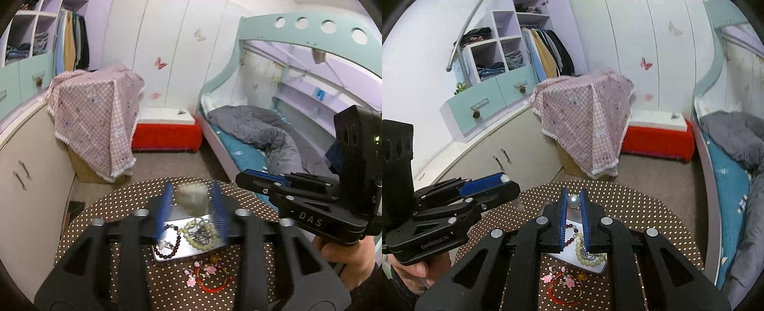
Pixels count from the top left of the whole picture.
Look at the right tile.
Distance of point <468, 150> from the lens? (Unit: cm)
65.5
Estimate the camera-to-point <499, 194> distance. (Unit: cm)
11.3
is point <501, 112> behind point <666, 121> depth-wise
no
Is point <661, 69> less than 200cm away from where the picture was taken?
yes
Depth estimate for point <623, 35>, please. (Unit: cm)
98.5
